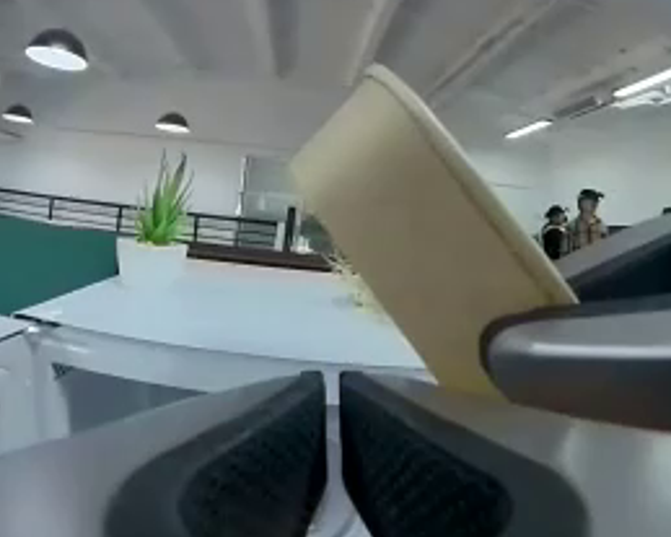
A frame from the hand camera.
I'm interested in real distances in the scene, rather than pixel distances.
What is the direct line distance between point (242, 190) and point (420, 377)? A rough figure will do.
221 inches.

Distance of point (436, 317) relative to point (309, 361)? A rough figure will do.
6 inches.

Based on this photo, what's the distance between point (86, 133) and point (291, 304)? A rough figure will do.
244 inches.

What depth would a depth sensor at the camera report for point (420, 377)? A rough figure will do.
11 inches.

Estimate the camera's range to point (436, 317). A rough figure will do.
5 inches.

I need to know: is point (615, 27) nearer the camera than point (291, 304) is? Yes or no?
No.

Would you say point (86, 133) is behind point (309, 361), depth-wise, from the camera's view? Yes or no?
Yes.

